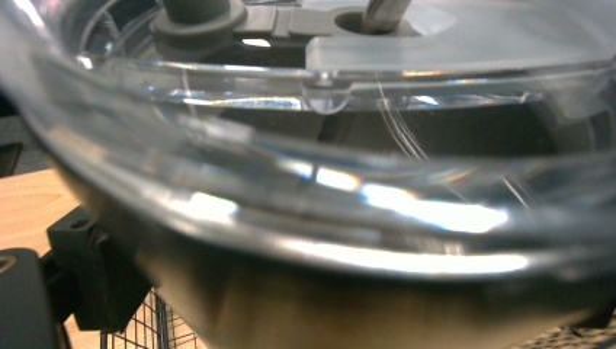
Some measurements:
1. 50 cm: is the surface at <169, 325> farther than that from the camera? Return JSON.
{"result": false}
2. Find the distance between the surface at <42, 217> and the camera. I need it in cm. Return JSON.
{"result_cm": 27.7}
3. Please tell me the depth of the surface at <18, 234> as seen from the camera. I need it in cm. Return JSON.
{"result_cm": 26.5}
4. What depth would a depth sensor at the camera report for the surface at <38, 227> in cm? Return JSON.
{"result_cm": 27.0}
